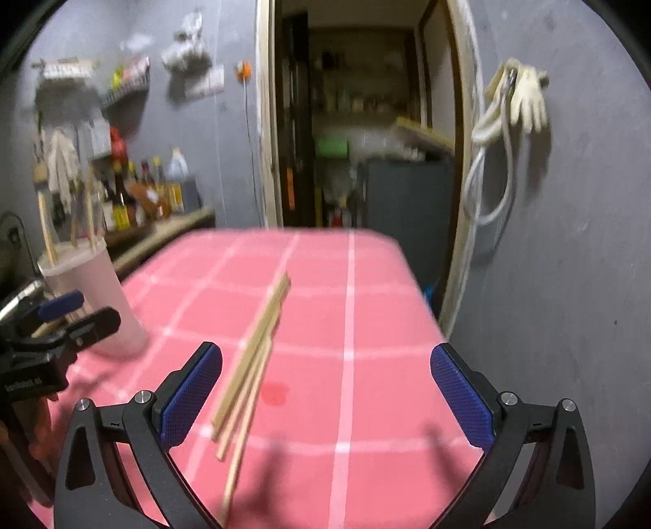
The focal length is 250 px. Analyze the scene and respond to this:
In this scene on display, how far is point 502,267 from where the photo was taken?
2.326ft

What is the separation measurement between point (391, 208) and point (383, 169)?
195 millimetres

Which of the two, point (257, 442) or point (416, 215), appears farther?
point (416, 215)

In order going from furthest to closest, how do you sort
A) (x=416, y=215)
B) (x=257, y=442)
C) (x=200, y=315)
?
(x=416, y=215) > (x=200, y=315) > (x=257, y=442)

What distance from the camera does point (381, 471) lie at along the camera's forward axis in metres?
0.121

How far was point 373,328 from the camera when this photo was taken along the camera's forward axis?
261mm

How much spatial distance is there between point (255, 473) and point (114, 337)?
21.5 cm

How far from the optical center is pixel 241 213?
0.871 metres

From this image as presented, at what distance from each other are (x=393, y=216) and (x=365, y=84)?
1332 millimetres

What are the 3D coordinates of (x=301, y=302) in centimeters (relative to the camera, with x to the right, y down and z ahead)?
(-2.7, 3.8, 30.7)

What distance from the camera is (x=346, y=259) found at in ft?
1.301

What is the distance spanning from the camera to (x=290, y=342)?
249mm

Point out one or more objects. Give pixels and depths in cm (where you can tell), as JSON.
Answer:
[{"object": "coiled cable", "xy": [506, 123]}, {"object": "loose chopsticks", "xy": [254, 358], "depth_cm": 22.7}, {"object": "dark cabinet", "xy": [407, 204], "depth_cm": 113.2}, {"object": "holder", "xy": [92, 293]}]

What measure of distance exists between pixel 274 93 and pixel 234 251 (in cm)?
64.5

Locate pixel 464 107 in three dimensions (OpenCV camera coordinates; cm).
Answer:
(49.0, -57.2, 62.8)

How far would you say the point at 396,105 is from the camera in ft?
5.383

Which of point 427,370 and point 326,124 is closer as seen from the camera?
point 427,370

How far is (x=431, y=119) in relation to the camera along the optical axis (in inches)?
58.30
